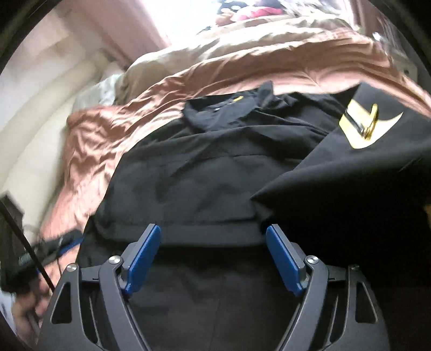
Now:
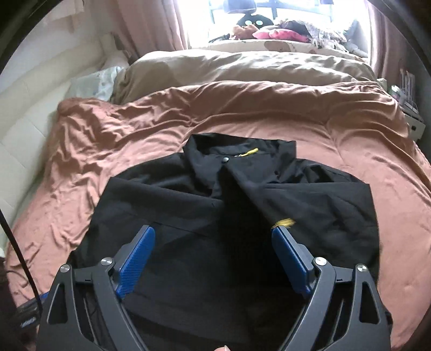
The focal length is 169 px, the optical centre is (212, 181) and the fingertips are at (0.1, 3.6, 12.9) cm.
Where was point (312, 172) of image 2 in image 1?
[290, 98]
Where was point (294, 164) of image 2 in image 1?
[271, 94]
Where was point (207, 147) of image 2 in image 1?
[201, 107]
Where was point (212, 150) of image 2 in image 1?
[205, 108]
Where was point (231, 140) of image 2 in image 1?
[221, 97]
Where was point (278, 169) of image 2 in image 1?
[259, 101]
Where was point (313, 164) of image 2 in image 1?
[291, 92]
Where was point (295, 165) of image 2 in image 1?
[273, 95]
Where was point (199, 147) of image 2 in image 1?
[194, 106]
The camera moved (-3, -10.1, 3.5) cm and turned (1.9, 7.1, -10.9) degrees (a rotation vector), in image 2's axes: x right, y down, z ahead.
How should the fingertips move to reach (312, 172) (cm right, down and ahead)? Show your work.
In image 1: (290, 98)
Lens distortion: too large to triangulate
Depth by eye ~ 25.8 cm
Right of the camera ~ 17.4 cm
Down from the camera ~ -1.5 cm
Offset = (right, down, depth) - fingertips = (17.4, -1.5, 25.8) - (0.1, 3.6, 12.9) = (17.3, -5.1, 12.9) cm
Between the fingers? no
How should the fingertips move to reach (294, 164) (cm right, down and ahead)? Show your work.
In image 1: (271, 94)
Lens distortion: too large to triangulate
Depth by eye ~ 27.5 cm
Right of the camera ~ 14.5 cm
Down from the camera ~ -3.1 cm
Offset = (right, down, depth) - fingertips = (14.5, -3.1, 27.5) - (0.1, 3.6, 12.9) = (14.4, -6.7, 14.6) cm
Between the fingers? no
